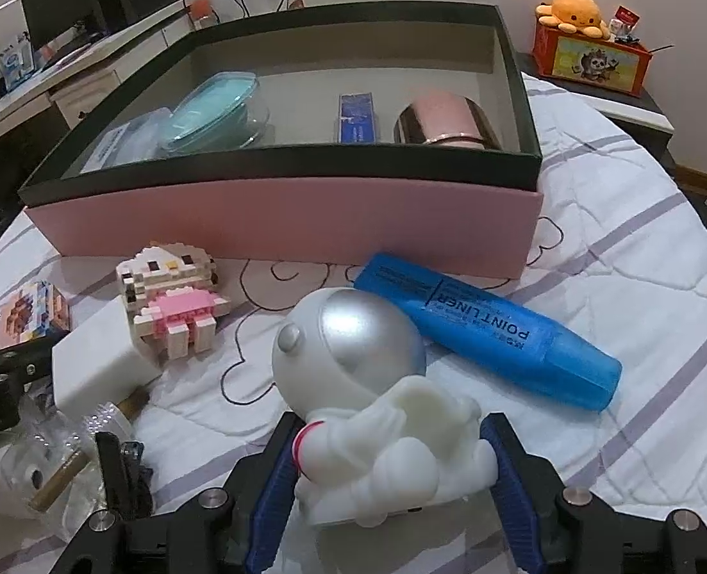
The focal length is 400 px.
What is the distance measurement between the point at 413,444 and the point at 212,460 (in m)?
0.08

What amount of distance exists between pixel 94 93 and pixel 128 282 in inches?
43.90

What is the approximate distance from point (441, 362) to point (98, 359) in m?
0.14

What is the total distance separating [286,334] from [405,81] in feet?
0.78

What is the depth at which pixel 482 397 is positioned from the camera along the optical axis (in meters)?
0.12

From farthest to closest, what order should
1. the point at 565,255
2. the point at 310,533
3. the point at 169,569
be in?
1. the point at 565,255
2. the point at 310,533
3. the point at 169,569

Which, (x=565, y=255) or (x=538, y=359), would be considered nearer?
(x=538, y=359)

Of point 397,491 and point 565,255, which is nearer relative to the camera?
point 397,491

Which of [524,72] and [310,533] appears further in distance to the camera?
[524,72]

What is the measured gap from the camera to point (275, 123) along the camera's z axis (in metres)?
0.25

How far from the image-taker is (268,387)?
0.456 feet

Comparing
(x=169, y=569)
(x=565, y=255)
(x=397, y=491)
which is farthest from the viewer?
(x=565, y=255)

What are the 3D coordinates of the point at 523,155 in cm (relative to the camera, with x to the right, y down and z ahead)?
(5.2, -4.2, 11.1)

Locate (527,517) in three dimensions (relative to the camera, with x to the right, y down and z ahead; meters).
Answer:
(0.035, 0.047, 0.065)

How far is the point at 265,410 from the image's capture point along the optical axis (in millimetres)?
133

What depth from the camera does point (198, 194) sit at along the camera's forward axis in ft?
0.49

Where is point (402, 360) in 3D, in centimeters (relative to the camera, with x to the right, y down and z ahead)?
(1.4, 2.1, 11.0)

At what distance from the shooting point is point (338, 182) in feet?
0.44

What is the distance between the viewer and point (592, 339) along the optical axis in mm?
128

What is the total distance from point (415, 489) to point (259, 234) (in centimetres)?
12.0

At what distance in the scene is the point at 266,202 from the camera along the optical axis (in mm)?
149

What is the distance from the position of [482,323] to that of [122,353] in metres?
0.14

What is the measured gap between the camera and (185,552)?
2.21 inches
